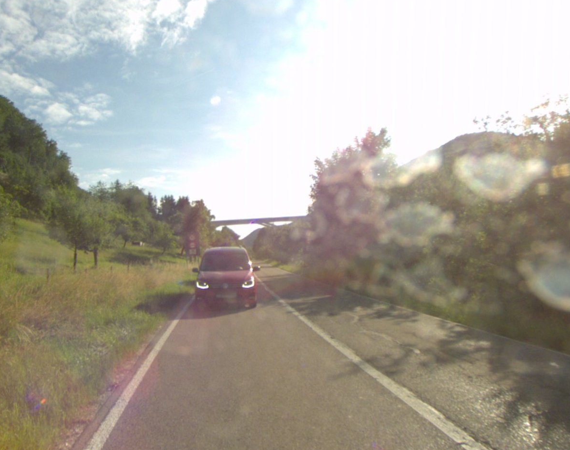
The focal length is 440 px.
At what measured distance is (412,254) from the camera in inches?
749

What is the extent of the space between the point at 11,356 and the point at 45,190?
5306 cm

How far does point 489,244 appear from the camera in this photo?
12.4 m

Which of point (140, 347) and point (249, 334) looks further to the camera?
point (249, 334)

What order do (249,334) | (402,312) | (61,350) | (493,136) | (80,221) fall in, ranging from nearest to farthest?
(61,350) < (249,334) < (402,312) < (493,136) < (80,221)

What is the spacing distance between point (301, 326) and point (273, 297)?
6.20 metres

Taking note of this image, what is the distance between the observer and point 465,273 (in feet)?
60.7

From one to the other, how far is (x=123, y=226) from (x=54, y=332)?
177ft

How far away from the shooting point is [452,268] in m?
21.1

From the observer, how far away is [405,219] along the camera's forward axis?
1821cm

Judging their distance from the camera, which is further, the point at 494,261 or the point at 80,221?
the point at 80,221

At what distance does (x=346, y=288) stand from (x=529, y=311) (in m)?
8.97

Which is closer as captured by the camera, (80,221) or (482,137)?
(482,137)

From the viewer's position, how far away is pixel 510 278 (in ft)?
35.5

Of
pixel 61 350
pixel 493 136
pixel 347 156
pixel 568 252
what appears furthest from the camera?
pixel 347 156

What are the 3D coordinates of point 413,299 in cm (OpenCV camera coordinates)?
(360, 226, 1365)

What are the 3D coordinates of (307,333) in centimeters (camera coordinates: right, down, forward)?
(37, 220, 885)

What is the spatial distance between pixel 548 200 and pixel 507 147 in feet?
20.0

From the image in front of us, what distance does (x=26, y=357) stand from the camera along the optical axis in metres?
5.82

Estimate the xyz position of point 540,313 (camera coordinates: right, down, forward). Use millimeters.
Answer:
(5287, 1946, 10349)

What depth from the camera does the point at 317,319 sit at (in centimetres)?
1093

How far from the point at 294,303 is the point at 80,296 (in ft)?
22.2

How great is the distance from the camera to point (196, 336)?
8621 millimetres
